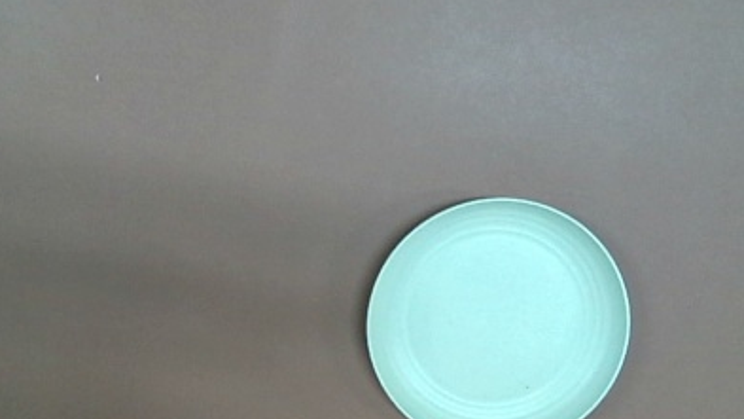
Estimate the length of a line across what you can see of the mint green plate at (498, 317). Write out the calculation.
True size ≈ 22.1 cm
Opposite edges: (368, 323), (629, 323)
Size in pixels = 629 - 368 = 261 px
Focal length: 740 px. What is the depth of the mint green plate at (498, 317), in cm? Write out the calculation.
Distance = focal length * true size / size in pixels = 740 * 22.1 / 261 = 62.7 cm
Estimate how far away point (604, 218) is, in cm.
62.2
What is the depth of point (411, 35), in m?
0.61
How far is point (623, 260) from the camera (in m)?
0.63
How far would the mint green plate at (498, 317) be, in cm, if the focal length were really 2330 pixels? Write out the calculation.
Distance = focal length * true size / size in pixels = 2330 * 22.1 / 261 = 197.3 cm
